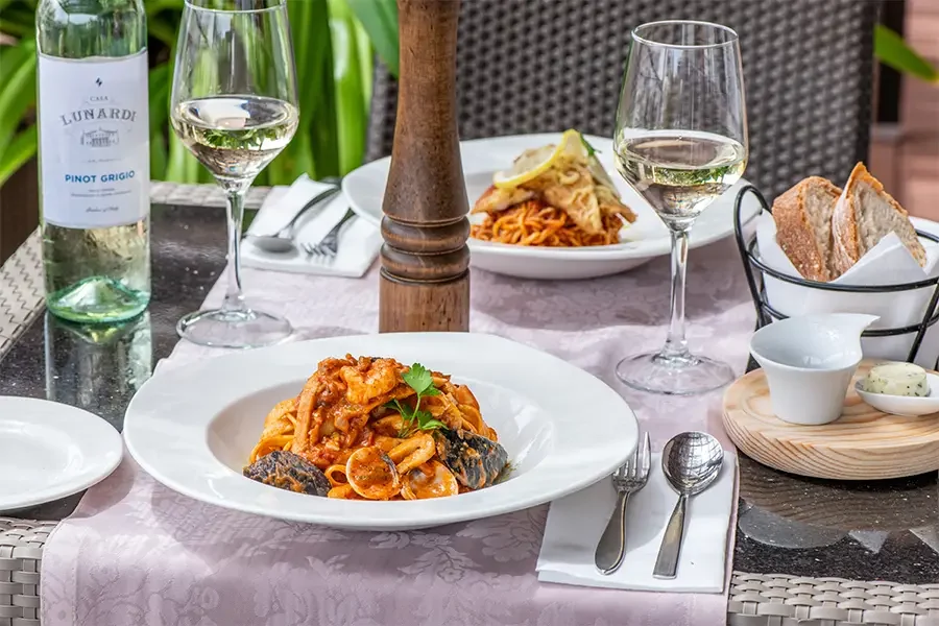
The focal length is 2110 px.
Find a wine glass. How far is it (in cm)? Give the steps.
Pixel: (679, 164)
Edge pixels: (673, 392), (685, 23)
Size in pixels = sqrt((685 - 673)**2 + (392 - 23)**2) = 369 px
True size ~ 22.2 cm
Depth = focal length * true size / size in pixels = 2110 * 22.2 / 369 = 126.9 cm
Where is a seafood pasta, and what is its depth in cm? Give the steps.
Pixel: (378, 434)
Edge pixels: (261, 434), (497, 436)
Size in pixels = sqrt((497 - 261)**2 + (436 - 434)**2) = 236 px
True size ~ 12.8 cm
Depth = focal length * true size / size in pixels = 2110 * 12.8 / 236 = 114.4 cm
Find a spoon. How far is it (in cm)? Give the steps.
Pixel: (688, 481)
Edge pixels: (661, 577), (699, 433)
Size in pixels = sqrt((699 - 661)**2 + (577 - 433)**2) = 149 px
True size ~ 8.3 cm
Depth = focal length * true size / size in pixels = 2110 * 8.3 / 149 = 117.5 cm
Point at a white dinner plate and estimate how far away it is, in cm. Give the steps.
Pixel: (496, 370)
Edge pixels: (124, 429), (633, 425)
Size in pixels = sqrt((633 - 124)**2 + (429 - 425)**2) = 509 px
True size ~ 28.6 cm
Depth = focal length * true size / size in pixels = 2110 * 28.6 / 509 = 118.6 cm
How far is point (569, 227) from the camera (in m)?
1.505
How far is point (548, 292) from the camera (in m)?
1.496
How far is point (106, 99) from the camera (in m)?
1.347
